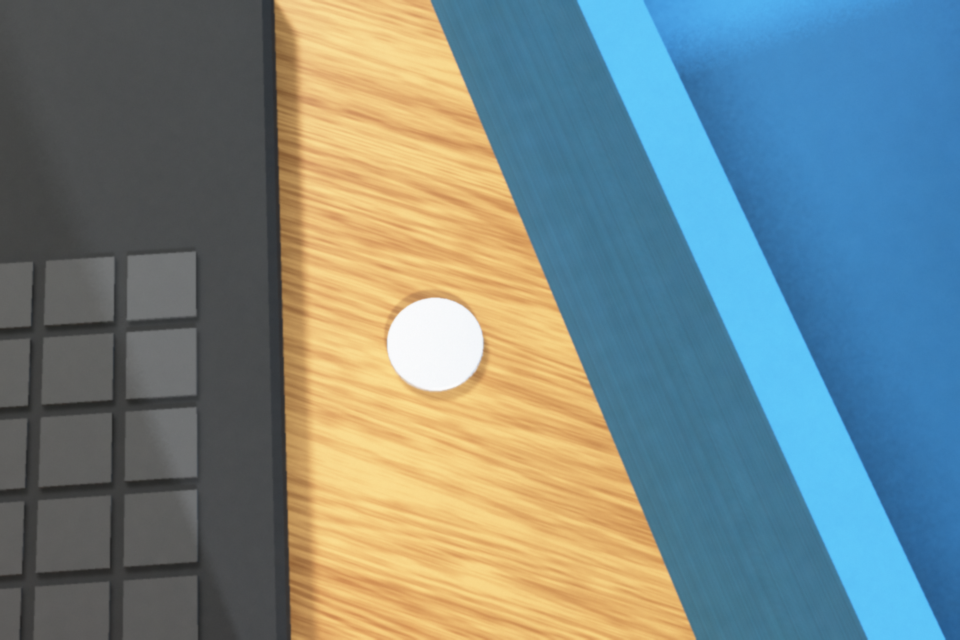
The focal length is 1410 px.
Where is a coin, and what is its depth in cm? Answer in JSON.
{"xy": [435, 344], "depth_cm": 33.5}
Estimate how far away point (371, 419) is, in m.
0.33
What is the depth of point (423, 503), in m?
0.32
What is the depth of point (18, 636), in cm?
30.1
